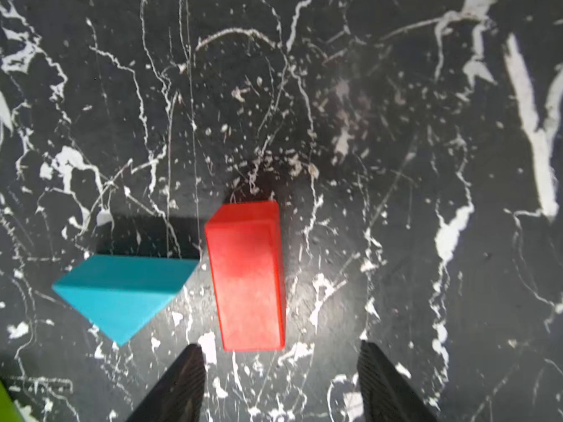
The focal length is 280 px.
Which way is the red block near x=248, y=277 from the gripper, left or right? Left.
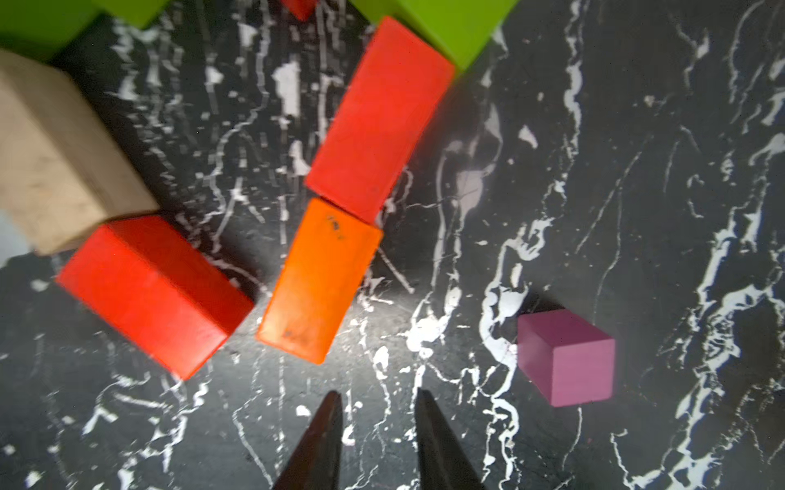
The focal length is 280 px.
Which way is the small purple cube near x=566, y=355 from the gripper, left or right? Right.
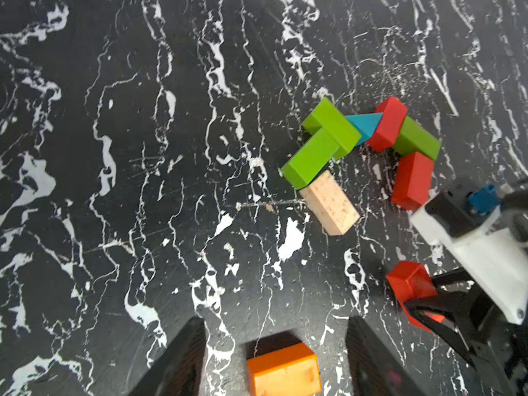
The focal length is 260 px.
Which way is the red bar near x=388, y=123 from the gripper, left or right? Right.
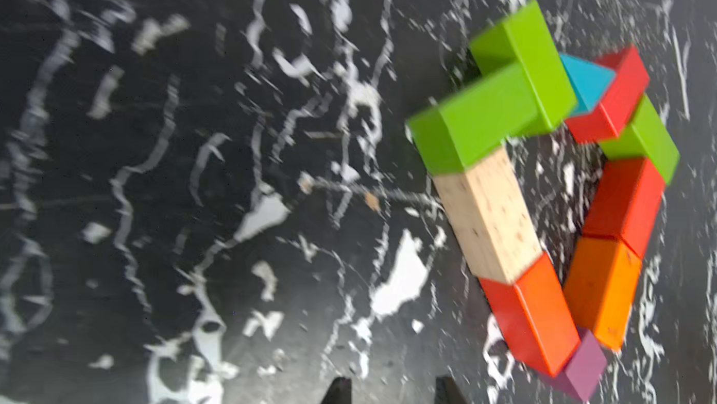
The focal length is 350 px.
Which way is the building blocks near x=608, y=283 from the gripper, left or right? Right.
